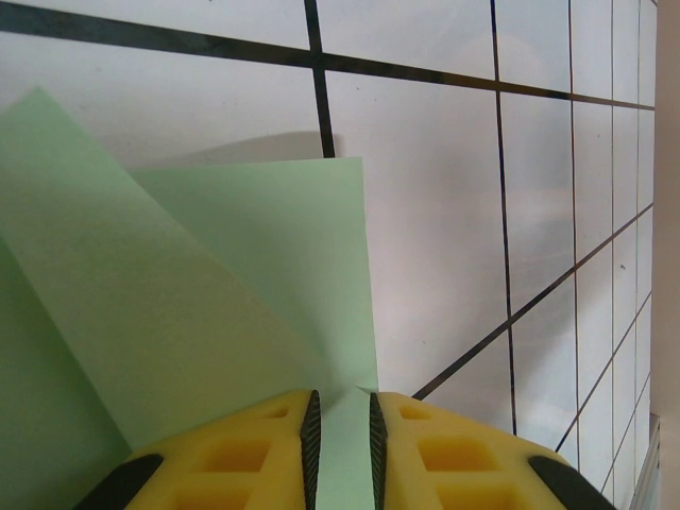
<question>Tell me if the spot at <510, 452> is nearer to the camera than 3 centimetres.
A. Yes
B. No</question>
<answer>B</answer>
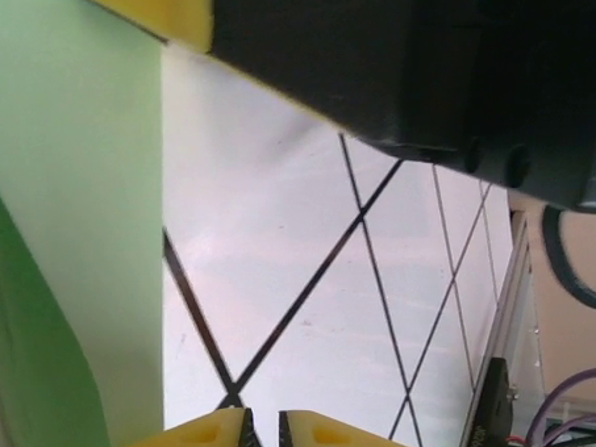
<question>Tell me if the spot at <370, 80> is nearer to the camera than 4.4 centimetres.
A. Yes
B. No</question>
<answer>B</answer>
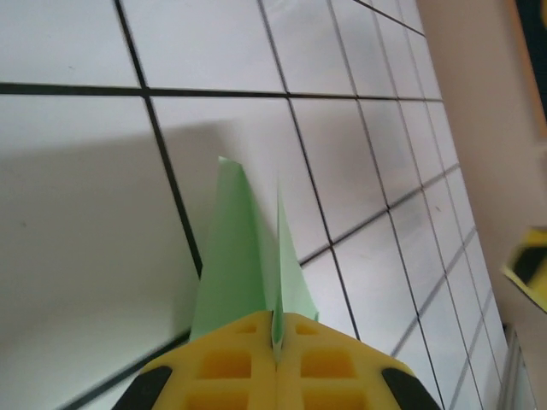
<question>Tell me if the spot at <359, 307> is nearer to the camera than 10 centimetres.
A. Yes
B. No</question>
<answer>B</answer>
